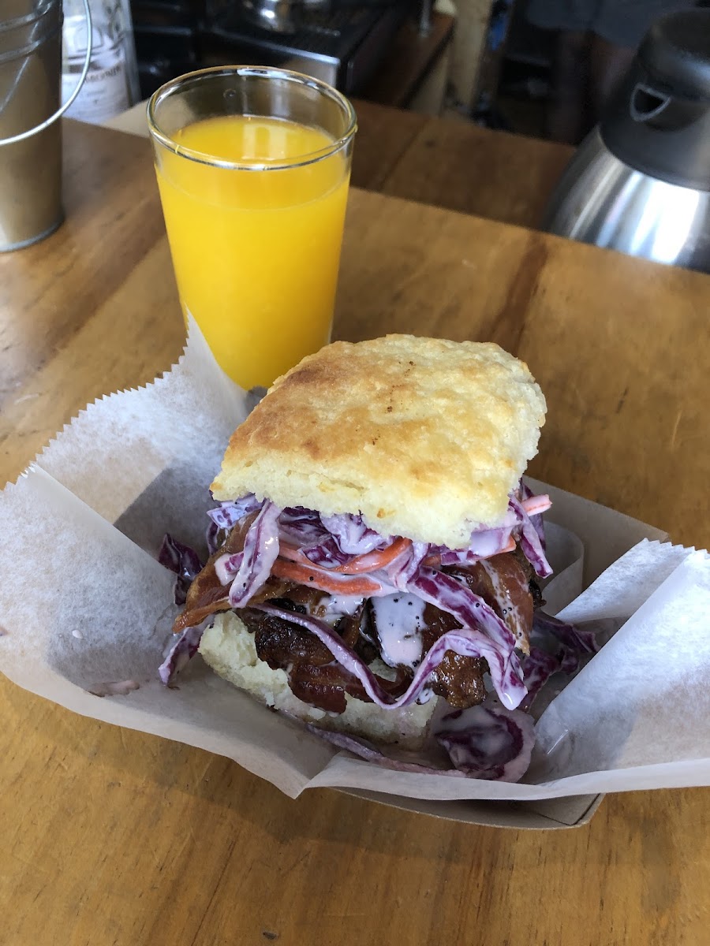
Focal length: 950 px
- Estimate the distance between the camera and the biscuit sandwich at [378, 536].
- 258 mm
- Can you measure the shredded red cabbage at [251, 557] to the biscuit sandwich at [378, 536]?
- 35 mm
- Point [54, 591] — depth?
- 251 mm
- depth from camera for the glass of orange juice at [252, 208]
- 310 mm
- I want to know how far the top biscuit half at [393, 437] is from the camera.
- 247 mm
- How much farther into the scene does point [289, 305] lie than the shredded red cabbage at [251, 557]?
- 84 mm
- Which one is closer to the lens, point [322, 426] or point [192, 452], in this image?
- point [322, 426]
